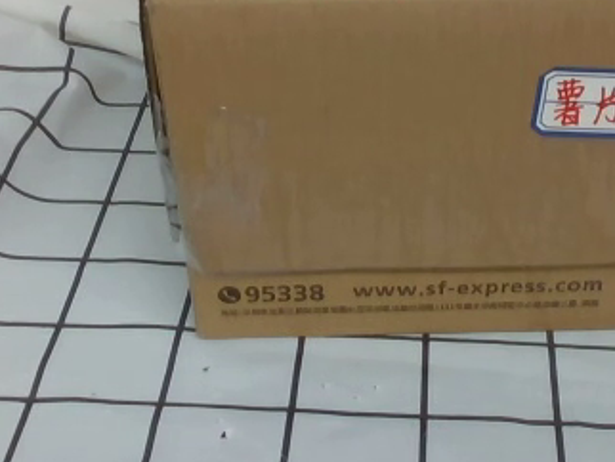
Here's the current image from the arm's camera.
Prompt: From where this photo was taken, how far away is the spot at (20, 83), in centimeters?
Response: 50.1 centimeters

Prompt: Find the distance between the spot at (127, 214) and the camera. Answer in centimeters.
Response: 49.6 centimeters

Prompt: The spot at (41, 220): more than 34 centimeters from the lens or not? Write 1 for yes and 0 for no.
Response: 1

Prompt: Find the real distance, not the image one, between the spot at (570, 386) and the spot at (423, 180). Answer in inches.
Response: 3.9 inches

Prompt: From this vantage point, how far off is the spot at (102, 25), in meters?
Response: 0.510 meters

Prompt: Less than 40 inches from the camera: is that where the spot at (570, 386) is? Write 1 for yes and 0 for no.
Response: 1

